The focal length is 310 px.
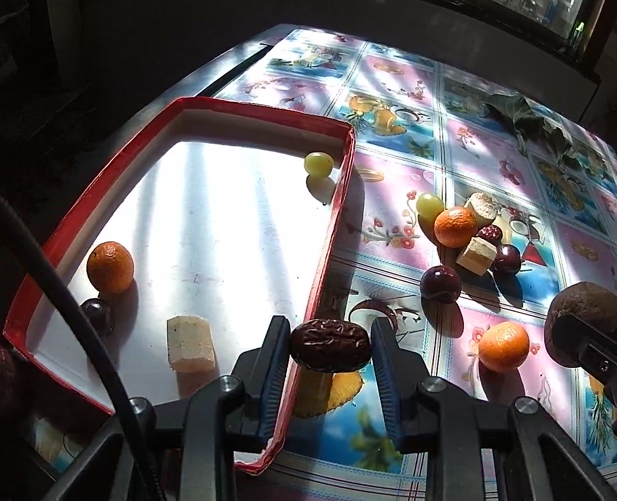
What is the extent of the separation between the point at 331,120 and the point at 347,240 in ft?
0.421

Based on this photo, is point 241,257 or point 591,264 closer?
point 241,257

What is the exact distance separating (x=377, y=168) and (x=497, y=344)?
201 millimetres

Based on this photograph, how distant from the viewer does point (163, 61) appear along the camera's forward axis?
131.1 cm

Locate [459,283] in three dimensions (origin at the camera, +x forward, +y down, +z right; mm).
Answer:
(204, 24, 107)

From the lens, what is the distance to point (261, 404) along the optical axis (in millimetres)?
77

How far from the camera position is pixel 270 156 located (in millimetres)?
291

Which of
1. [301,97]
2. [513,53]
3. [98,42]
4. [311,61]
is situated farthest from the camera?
[98,42]

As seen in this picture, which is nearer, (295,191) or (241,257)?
(241,257)

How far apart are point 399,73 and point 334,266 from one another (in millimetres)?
407

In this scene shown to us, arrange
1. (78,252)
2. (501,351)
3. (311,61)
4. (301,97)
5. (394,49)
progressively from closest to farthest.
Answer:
(501,351) < (78,252) < (301,97) < (311,61) < (394,49)

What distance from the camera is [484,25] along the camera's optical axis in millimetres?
870

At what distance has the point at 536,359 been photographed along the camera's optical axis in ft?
0.616

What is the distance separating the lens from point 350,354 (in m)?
0.110

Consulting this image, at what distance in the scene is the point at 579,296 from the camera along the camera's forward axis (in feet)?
0.363

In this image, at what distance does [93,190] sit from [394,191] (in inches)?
10.73

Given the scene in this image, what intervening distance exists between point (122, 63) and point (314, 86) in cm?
165.0

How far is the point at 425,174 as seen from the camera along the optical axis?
0.301m

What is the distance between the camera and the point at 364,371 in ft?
0.599

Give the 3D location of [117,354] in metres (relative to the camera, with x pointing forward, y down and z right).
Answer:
(0.169, 0.067, -0.125)

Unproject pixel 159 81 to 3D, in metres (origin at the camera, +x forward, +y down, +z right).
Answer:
(1.413, -0.926, -0.841)

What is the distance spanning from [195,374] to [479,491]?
0.165 metres
